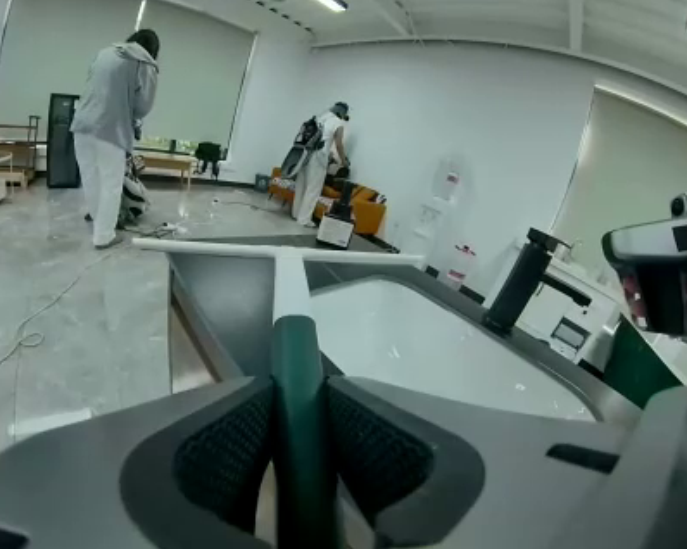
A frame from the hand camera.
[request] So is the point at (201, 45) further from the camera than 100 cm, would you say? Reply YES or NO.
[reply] YES
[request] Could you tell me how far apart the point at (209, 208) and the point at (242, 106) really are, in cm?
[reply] 206.6 cm
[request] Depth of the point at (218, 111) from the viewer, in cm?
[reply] 334.3 cm
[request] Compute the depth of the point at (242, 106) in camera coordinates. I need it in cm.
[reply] 347.7 cm
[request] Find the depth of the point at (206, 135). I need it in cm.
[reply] 342.2 cm
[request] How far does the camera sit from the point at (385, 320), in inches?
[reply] 17.7 in
